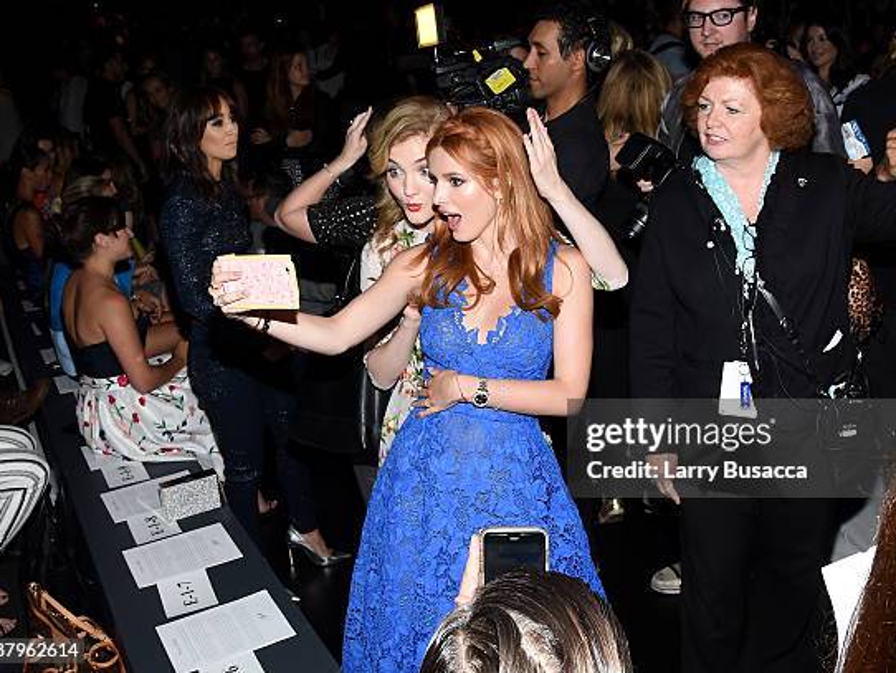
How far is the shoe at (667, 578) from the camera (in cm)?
360.9
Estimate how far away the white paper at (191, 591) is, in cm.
279.9
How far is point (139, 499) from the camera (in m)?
3.396
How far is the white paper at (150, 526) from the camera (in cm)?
318.8
